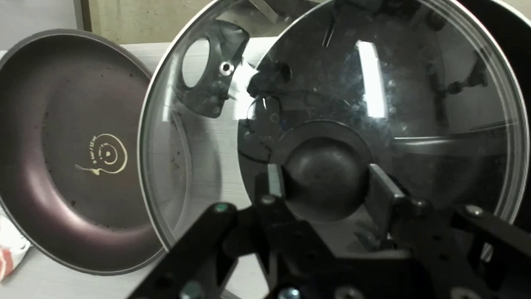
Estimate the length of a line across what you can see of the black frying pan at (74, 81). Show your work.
Real size ~ 31.8 cm
Edge pixels: (68, 30), (83, 271)
Apparent size = sqrt((83 - 68)**2 + (271 - 30)**2) = 241 px
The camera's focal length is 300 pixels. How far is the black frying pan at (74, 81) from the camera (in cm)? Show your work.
Distance = focal length * real size / apparent size = 300 * 31.8 / 241 = 39.6 cm
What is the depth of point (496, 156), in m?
0.20
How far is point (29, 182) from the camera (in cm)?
46.8
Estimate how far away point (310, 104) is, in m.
0.22
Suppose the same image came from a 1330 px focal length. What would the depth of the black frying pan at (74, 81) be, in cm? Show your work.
Distance = focal length * real size / apparent size = 1330 * 31.8 / 241 = 175.5 cm
